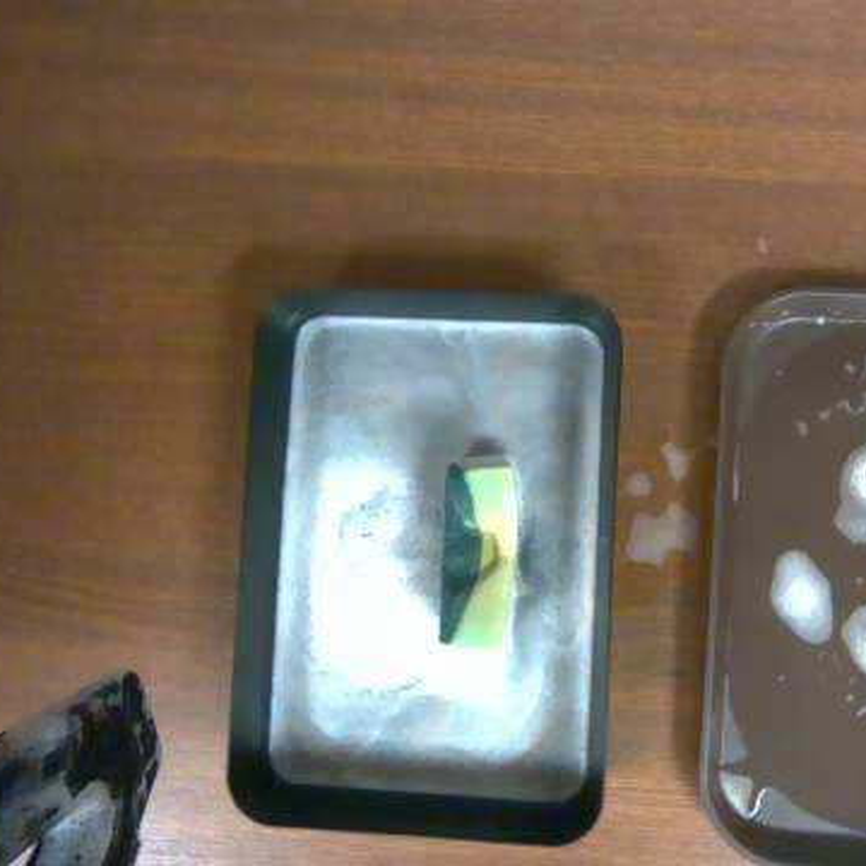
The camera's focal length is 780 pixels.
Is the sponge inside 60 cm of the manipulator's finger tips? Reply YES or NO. YES
